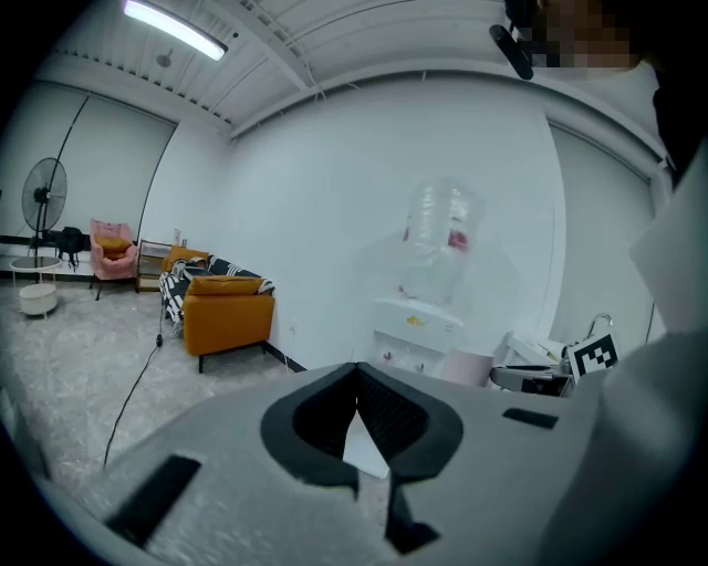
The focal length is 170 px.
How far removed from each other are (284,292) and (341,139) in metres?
1.332

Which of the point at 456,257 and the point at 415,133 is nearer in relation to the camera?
the point at 456,257

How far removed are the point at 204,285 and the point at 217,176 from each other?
2566 millimetres

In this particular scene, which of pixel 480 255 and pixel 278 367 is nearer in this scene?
pixel 480 255

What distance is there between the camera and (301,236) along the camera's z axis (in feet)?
4.001

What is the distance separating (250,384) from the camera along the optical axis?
931mm

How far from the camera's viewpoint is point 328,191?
44.66 inches

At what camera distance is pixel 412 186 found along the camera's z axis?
0.879 m

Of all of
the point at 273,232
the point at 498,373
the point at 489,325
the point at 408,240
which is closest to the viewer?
the point at 498,373

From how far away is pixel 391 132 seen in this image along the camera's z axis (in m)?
0.939

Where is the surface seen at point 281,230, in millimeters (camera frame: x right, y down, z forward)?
(-623, -439, 1322)

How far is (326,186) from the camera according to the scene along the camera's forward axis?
3.754 ft

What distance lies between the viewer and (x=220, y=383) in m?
0.827

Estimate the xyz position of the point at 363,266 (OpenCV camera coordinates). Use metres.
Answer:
(0.051, -0.090, 0.996)

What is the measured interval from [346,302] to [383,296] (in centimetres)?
23.8

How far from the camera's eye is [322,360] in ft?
3.632

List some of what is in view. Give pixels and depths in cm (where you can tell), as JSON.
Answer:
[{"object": "floor fan", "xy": [45, 194]}, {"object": "cup", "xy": [469, 367], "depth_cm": 20.9}]

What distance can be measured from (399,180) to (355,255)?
0.544 meters
